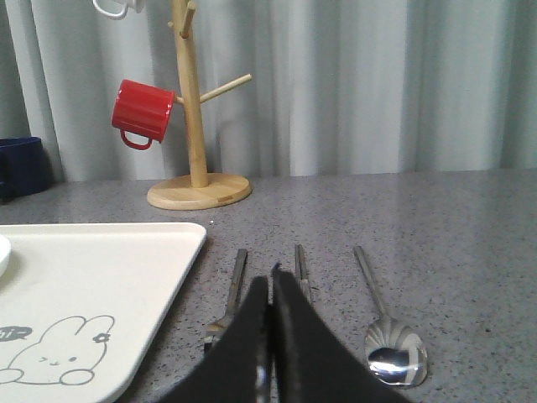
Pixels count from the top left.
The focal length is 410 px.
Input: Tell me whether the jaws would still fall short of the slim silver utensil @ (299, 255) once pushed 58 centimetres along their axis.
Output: nope
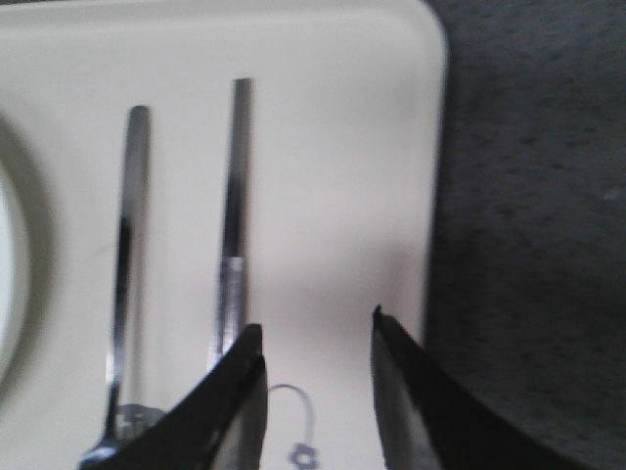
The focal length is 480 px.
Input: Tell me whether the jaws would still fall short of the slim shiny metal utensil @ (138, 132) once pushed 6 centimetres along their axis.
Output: yep
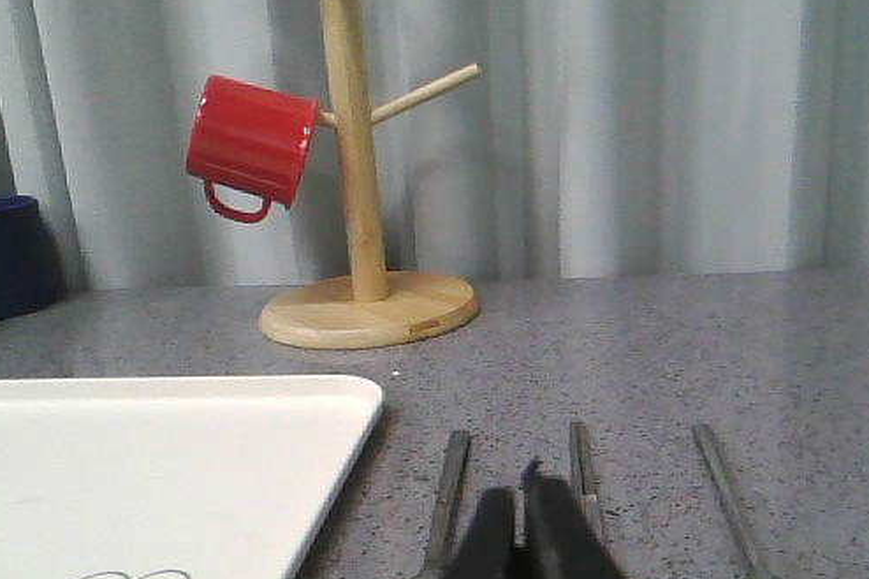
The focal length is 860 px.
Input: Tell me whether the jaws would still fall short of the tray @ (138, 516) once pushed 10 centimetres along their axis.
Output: yep
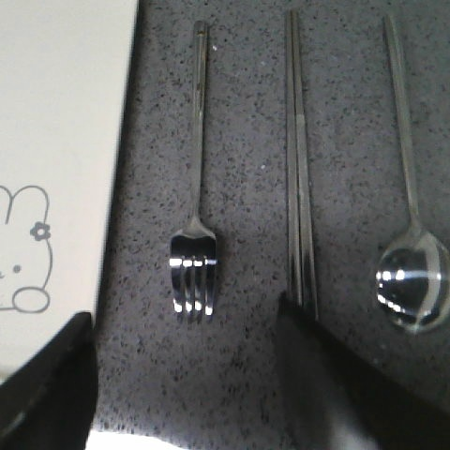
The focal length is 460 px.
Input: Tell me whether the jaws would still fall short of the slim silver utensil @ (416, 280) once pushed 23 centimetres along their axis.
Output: nope
